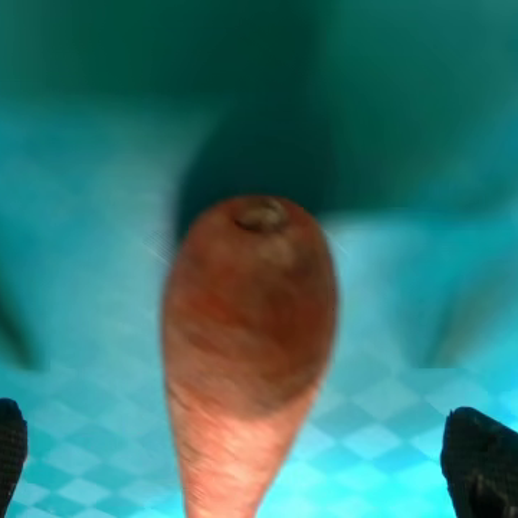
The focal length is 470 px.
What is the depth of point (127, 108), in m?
0.072
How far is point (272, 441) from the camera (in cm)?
7.8
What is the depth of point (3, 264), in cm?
8.8
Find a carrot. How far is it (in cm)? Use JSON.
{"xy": [249, 314], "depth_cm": 6.3}
